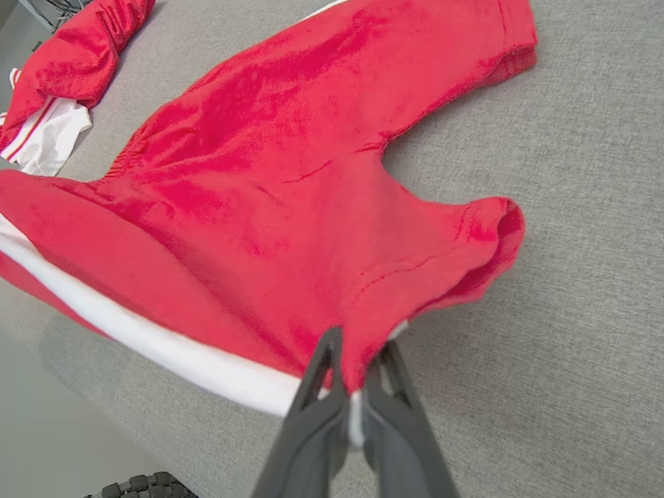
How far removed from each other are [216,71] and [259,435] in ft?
0.925

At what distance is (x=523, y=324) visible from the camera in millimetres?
209

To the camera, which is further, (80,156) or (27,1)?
(27,1)

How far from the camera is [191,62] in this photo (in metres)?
0.453

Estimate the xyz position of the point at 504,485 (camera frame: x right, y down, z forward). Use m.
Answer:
(0.074, 0.102, 0.189)

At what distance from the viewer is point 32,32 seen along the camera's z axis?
6.900 feet

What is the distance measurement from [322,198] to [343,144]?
1.88 inches

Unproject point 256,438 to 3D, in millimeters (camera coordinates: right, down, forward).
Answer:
(-43, 108, 255)

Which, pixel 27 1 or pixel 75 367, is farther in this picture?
pixel 27 1

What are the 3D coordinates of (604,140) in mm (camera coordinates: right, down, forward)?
(139, -55, 226)

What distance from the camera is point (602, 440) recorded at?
0.178 meters

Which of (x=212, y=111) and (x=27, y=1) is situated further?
(x=27, y=1)

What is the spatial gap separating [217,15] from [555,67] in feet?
1.179

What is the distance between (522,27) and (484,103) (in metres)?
0.051

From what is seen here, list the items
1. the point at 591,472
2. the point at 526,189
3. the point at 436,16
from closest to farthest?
the point at 591,472, the point at 526,189, the point at 436,16

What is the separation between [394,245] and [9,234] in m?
0.212

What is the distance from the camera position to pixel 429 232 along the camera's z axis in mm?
208

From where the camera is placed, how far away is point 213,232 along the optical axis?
28.1 cm

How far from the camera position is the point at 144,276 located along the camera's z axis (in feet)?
0.769

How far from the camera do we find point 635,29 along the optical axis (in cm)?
24.9

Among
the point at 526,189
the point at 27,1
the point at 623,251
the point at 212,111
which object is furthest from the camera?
the point at 27,1

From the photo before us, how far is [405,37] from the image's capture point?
30.5 cm

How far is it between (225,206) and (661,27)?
27.3 centimetres
